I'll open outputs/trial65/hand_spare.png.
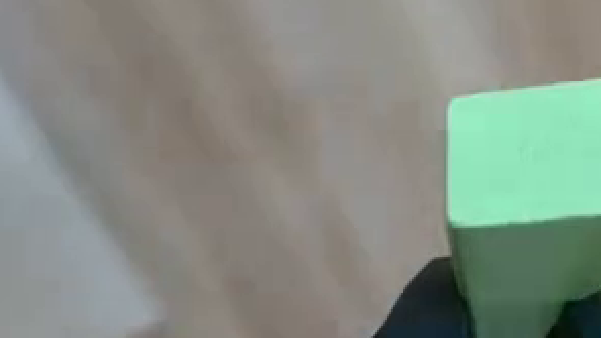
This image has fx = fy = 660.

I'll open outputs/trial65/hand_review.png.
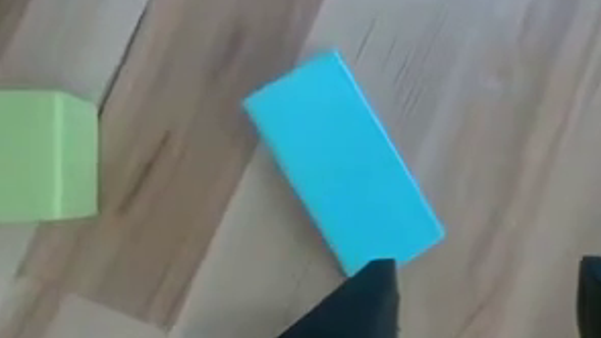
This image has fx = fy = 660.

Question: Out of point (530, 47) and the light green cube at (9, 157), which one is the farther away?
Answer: point (530, 47)

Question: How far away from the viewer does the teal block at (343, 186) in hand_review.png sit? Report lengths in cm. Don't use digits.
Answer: eighteen centimetres

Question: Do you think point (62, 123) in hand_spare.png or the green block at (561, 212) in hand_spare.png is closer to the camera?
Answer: the green block at (561, 212) in hand_spare.png

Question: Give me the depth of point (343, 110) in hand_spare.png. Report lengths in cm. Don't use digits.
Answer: sixteen centimetres

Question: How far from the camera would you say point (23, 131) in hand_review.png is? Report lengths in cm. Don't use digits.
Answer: seventeen centimetres

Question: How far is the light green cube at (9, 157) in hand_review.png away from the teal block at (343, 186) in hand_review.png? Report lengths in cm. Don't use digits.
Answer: eight centimetres

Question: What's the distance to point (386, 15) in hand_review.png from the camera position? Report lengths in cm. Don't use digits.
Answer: twenty centimetres

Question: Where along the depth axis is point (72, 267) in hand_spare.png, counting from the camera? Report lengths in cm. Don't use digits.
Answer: seventeen centimetres

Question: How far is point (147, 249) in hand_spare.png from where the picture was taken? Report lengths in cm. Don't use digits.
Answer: seventeen centimetres

